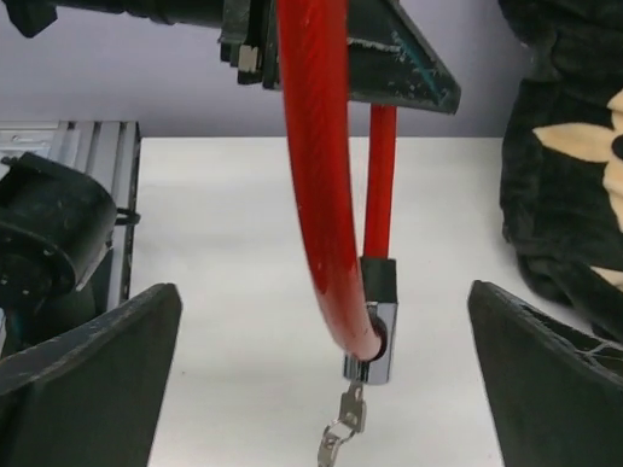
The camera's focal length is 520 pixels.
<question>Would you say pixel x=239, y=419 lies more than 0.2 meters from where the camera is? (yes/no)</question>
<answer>Yes</answer>
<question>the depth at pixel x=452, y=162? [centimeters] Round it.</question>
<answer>68 centimeters</answer>
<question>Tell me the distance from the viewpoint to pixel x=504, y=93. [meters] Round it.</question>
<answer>0.73 meters</answer>
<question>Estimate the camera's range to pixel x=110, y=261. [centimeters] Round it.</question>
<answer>48 centimeters</answer>
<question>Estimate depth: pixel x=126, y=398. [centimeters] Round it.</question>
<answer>11 centimeters</answer>
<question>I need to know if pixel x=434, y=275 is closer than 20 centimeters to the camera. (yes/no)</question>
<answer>No</answer>
